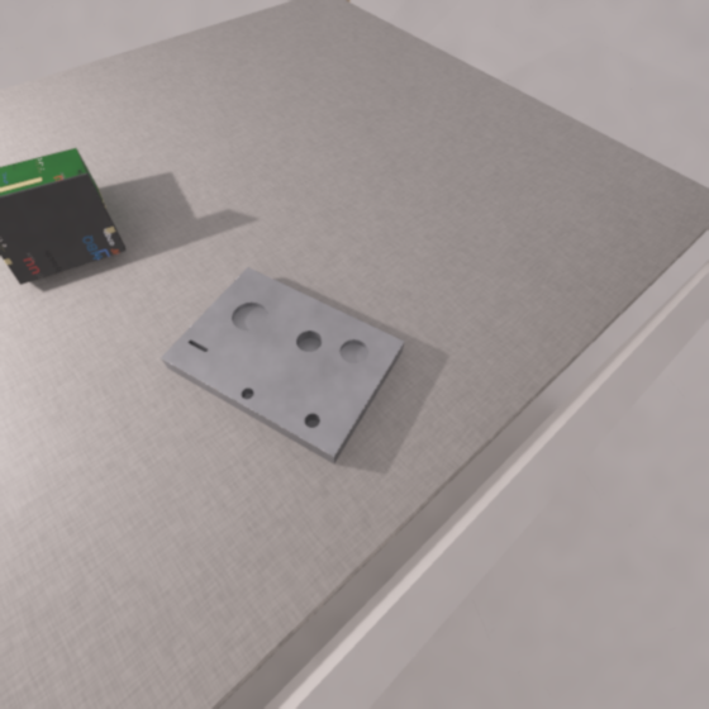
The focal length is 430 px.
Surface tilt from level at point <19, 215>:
61 deg
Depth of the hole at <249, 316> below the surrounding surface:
6 mm
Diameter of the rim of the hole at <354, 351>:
27 mm
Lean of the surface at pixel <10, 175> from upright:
90 deg
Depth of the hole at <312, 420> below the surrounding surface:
14 mm
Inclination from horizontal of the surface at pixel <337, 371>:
0 deg
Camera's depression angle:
58 deg
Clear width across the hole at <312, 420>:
13 mm
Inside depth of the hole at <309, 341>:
13 mm
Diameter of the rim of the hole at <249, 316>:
35 mm
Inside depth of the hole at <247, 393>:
11 mm
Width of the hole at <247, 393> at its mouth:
11 mm
